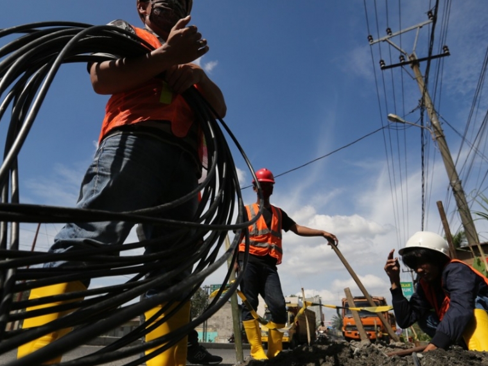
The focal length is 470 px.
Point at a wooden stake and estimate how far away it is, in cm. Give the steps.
Position in the image: (366, 295)
Endpoints: (331, 243), (397, 341)
Apparent span = √((397 - 331)² + (341 - 243)²) = 118 px
True span ≈ 84.8 cm
Depth = focal length × true span / apparent span = 470 × 84.8 / 118 = 337.8 cm
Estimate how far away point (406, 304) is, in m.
3.193
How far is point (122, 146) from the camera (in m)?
1.726
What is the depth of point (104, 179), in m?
1.653
